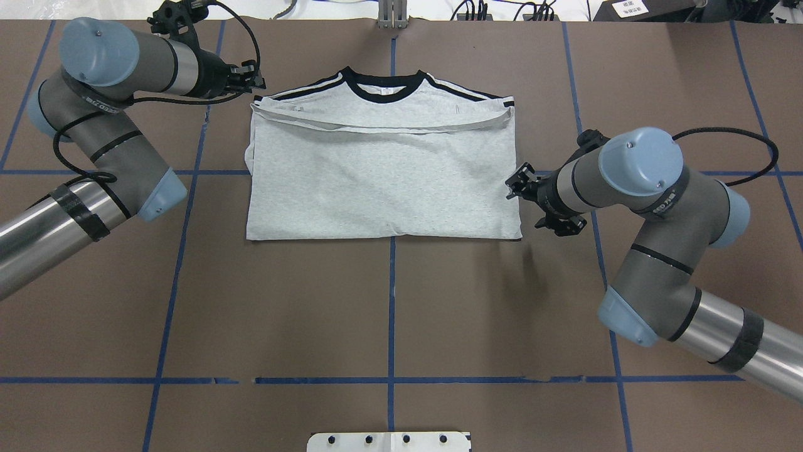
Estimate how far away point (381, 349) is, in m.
0.776
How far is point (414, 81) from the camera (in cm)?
97.4
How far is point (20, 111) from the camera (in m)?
0.935
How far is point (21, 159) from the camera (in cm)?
89.5
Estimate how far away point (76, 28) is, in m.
0.499
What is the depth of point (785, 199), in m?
0.890
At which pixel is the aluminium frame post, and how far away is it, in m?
(393, 14), 0.991 m
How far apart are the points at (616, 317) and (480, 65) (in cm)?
65.8
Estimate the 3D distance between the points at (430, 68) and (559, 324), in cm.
60.9
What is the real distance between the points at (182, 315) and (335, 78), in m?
0.580
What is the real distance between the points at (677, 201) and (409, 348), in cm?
47.2
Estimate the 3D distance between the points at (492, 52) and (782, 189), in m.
0.666
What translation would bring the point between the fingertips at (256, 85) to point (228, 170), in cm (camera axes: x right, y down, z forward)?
-8.4, 14.8, 7.7
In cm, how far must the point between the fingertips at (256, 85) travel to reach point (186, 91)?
19.9
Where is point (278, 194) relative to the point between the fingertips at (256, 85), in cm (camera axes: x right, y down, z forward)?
2.6, 19.9, 4.7
